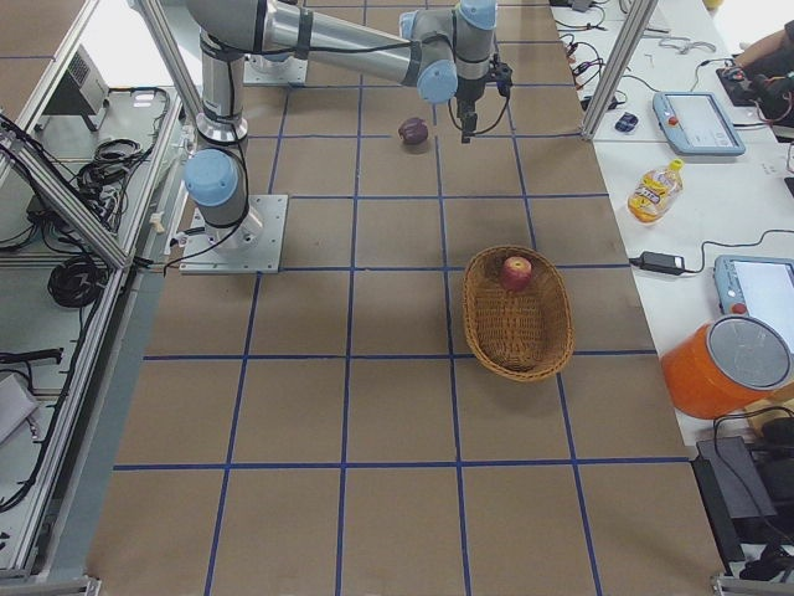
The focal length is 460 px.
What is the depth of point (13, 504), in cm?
150.6
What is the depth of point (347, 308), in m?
1.124
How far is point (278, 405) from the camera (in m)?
1.007
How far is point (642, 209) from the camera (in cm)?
131.1
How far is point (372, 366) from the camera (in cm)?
105.3
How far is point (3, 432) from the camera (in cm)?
158.5
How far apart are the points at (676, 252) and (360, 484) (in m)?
1.061
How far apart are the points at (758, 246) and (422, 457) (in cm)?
113.7
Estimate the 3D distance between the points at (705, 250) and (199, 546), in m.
1.452
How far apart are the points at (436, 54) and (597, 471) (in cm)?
87.0
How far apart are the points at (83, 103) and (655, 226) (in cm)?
257.9
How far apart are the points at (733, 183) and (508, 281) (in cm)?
89.7
